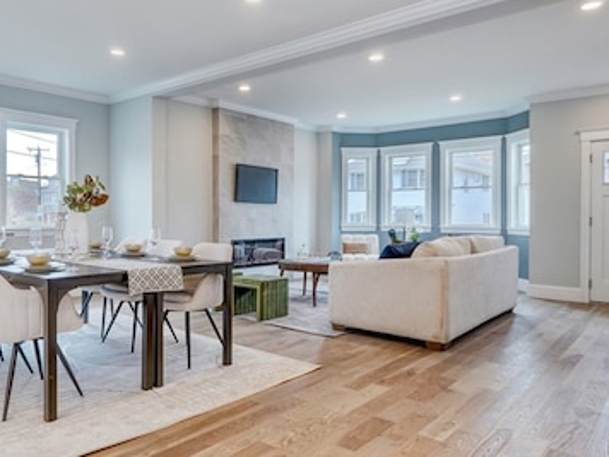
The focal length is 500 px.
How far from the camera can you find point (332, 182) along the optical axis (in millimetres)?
9387

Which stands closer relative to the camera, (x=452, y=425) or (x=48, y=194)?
(x=452, y=425)

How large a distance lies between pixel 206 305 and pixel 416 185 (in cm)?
649

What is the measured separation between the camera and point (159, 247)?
4.27 m

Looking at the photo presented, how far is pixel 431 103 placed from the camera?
25.2ft

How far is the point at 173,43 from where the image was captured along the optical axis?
15.2 ft

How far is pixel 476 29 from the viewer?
4.71 m

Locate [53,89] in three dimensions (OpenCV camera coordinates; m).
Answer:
(-3.15, -1.74, 5.90)

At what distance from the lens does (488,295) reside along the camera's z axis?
5062 millimetres

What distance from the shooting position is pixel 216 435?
2376 millimetres

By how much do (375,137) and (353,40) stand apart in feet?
17.5

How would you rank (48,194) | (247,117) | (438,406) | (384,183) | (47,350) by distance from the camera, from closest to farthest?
(47,350) < (438,406) < (48,194) < (247,117) < (384,183)

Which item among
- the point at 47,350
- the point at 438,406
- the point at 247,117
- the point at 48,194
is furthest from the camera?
the point at 247,117

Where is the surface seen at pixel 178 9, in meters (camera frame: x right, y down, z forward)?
(-1.00, -1.72, 3.85)

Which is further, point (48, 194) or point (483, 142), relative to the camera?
point (483, 142)

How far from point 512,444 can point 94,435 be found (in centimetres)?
197

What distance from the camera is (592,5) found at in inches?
167

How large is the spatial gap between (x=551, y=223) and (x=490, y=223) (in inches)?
61.1

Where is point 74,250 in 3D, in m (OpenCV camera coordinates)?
(-1.73, 0.17, 3.53)

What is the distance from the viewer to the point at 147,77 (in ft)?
18.7

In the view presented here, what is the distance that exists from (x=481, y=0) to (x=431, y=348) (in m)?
2.60

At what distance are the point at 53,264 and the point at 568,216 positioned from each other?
633 centimetres

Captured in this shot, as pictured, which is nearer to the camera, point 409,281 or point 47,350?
point 47,350
